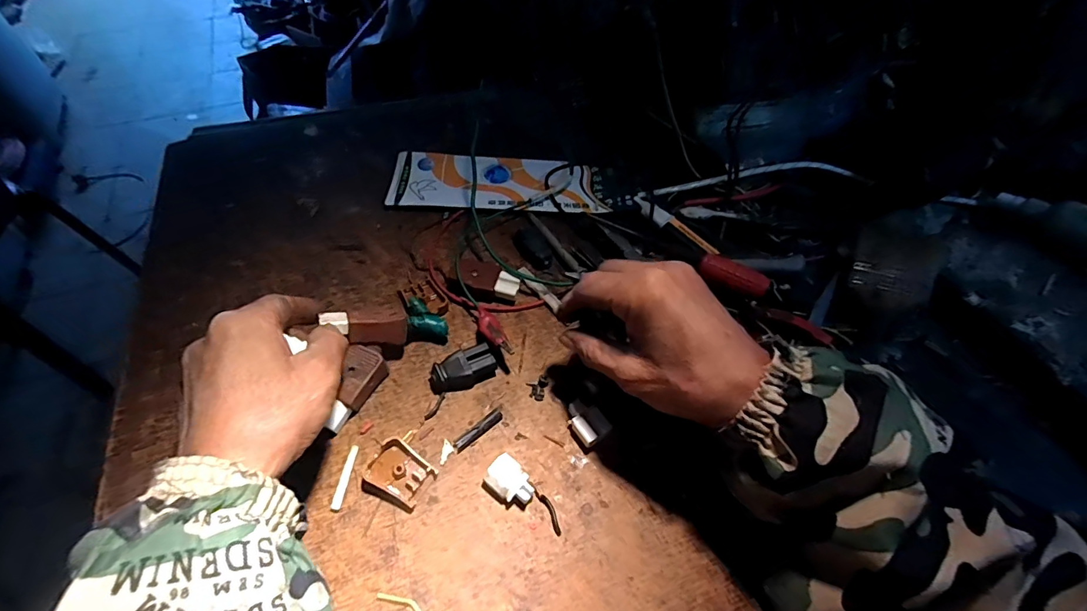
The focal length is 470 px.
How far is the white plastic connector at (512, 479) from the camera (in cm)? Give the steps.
Edge pixels: (491, 463), (530, 501)
Real size ≈ 3.6 cm
Apparent size = √((530 − 491)² + (501 − 463)²) = 54 px
Depth = focal length × real size / apparent size = 470 × 3.6 / 54 = 31.3 cm
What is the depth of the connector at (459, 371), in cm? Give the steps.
Edge pixels: (429, 382), (496, 358)
Real size ≈ 5.3 cm
Apparent size = √((496 − 429)² + (382 − 358)²) = 71 px
Depth = focal length × real size / apparent size = 470 × 5.3 / 71 = 35.1 cm
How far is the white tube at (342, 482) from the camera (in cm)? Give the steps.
Edge pixels: (354, 444), (334, 511)
Real size ≈ 4.6 cm
Apparent size = √((354 − 334)² + (511 − 444)²) = 70 px
Depth = focal length × real size / apparent size = 470 × 4.6 / 70 = 30.9 cm
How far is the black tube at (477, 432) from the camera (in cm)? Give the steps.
Edge pixels: (454, 448), (501, 411)
Real size ≈ 4.2 cm
Apparent size = √((501 − 454)² + (448 − 411)²) = 60 px
Depth = focal length × real size / apparent size = 470 × 4.2 / 60 = 32.9 cm
